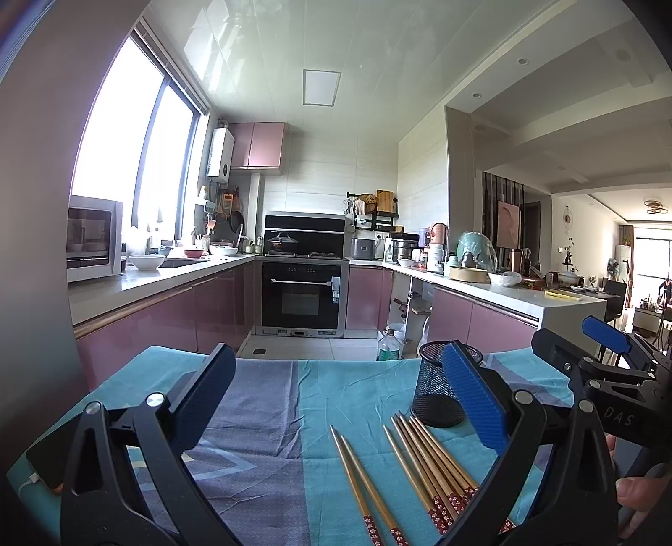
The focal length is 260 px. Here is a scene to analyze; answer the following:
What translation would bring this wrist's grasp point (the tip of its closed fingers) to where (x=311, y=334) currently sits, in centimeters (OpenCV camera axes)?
(-26.8, 60.9, 242.4)

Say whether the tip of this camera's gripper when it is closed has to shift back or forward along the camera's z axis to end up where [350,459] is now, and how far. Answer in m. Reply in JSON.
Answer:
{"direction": "forward", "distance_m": 0.094}

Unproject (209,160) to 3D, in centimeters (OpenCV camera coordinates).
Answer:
(-129.1, -110.5, 219.6)

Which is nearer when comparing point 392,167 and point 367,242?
point 367,242

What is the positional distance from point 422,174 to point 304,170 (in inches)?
55.04

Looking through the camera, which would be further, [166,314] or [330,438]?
[166,314]

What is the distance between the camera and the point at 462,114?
179.4cm

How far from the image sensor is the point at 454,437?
9.90 inches

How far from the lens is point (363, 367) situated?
44.6 centimetres

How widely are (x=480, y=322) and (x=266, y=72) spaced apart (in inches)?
88.68

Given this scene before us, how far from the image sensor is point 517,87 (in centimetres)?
129.3

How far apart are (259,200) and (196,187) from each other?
88.9cm

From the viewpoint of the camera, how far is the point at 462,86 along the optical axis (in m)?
1.448

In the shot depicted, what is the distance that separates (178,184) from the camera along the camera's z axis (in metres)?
1.970

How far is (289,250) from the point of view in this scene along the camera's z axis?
2.621 meters

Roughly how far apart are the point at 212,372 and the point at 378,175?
324.2 centimetres

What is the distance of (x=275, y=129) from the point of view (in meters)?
2.554

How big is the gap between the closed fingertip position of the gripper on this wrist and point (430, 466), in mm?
210

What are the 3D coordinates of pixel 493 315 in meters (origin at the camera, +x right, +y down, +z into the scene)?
(0.636, 0.183, 0.908)

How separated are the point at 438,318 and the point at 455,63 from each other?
1778 millimetres

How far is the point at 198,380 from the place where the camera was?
0.253 ft

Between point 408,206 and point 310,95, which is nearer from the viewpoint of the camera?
point 310,95

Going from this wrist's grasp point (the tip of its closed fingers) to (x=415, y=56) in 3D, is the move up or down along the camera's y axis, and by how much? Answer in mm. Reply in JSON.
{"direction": "up", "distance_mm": 1525}

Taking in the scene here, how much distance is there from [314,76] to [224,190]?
5.323 feet

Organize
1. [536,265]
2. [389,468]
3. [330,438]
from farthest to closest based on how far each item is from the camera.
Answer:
[536,265] → [330,438] → [389,468]

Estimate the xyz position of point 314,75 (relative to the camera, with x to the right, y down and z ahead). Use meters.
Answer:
(-0.191, -1.575, 1.647)

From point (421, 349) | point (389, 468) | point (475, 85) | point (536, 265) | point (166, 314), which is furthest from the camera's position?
point (536, 265)
